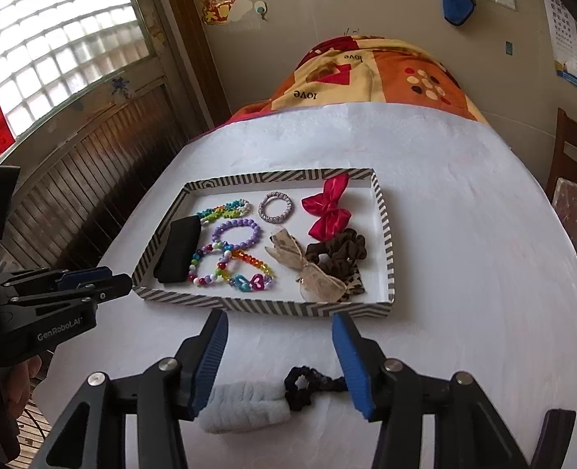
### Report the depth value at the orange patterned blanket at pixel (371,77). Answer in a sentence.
The camera sees the orange patterned blanket at pixel (371,77) at a depth of 0.508 m.

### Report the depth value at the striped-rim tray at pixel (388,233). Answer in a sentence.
The camera sees the striped-rim tray at pixel (388,233) at a depth of 0.278 m.

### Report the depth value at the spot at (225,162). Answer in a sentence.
The camera sees the spot at (225,162) at a depth of 0.514 m.

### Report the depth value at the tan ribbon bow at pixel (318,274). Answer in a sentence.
The camera sees the tan ribbon bow at pixel (318,274) at a depth of 0.260 m.

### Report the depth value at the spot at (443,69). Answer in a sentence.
The camera sees the spot at (443,69) at a depth of 0.508 m.

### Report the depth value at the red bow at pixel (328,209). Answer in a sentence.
The camera sees the red bow at pixel (328,209) at a depth of 0.336 m.

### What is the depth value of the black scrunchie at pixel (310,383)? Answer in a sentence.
The black scrunchie at pixel (310,383) is at a depth of 0.200 m.

